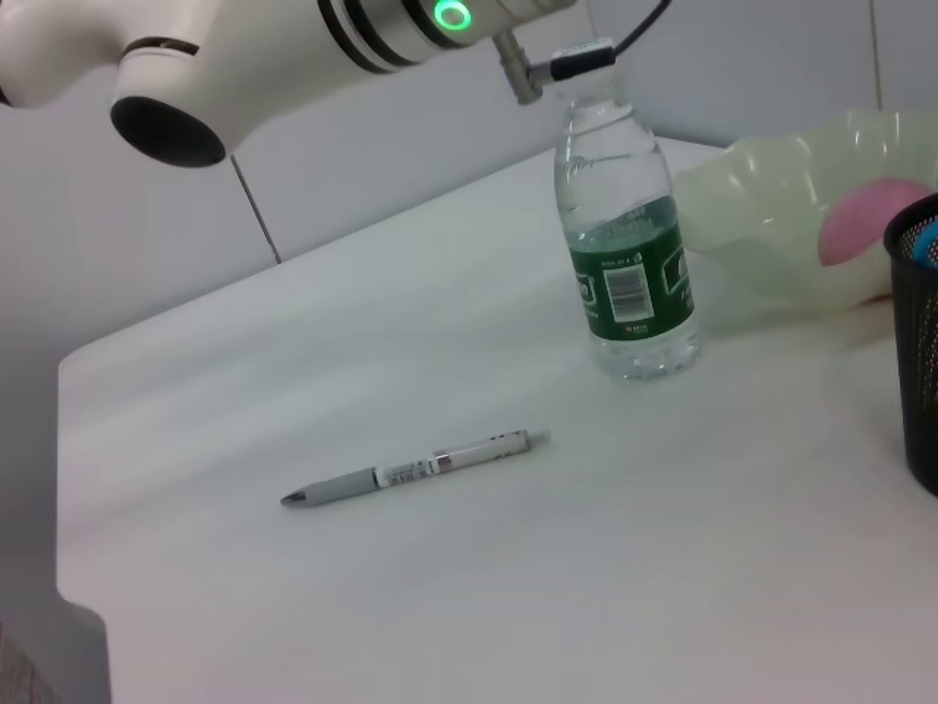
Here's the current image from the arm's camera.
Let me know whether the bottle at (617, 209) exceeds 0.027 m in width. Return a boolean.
true
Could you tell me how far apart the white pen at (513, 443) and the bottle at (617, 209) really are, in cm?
Looks like 13.2 cm.
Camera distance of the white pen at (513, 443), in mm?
Somewhere near 463 mm.
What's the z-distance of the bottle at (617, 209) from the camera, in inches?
The camera is 17.6 in from the bottle at (617, 209).
